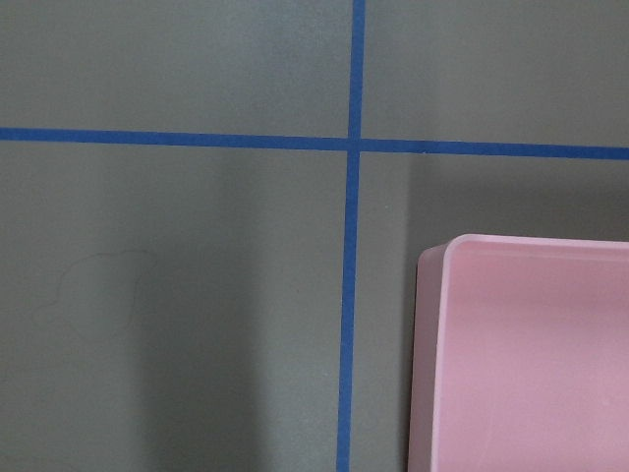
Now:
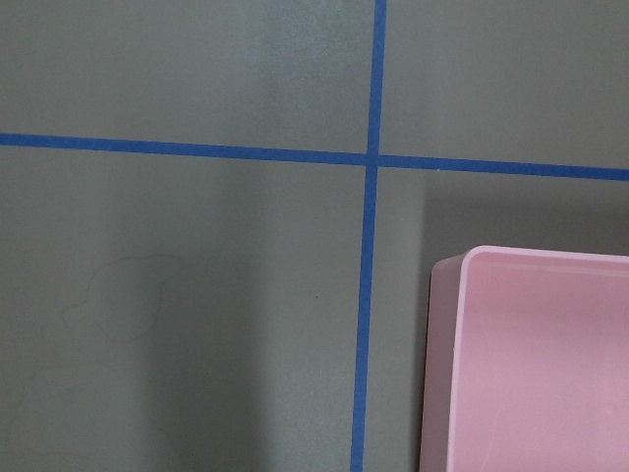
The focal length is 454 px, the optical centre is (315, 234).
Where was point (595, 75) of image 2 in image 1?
[590, 48]
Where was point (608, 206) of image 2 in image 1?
[605, 188]
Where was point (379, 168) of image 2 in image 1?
[362, 153]
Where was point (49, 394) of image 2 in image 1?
[22, 397]
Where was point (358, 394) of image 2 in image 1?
[343, 391]
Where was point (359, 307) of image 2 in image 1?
[342, 300]
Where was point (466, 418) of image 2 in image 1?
[457, 413]
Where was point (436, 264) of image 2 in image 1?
[422, 253]
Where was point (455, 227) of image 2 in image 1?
[443, 214]
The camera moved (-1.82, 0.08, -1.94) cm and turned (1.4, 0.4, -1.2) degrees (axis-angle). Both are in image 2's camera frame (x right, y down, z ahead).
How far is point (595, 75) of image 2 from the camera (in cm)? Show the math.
Match in image 1: (590, 48)
Lens distortion: small
With the camera's turn undone = (590, 48) rotated by (-1.4, -0.4, 1.2) degrees = (587, 67)
Parallax in x = 587 - 595 = -8 px, too small to triangulate
Estimated depth: about 39.2 cm
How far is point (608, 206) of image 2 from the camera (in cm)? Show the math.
Match in image 1: (605, 188)
Lens distortion: small
With the camera's turn undone = (605, 188) rotated by (-1.4, -0.4, 1.2) degrees = (601, 205)
Parallax in x = 601 - 608 = -7 px, too small to triangulate
Estimated depth: about 38.7 cm
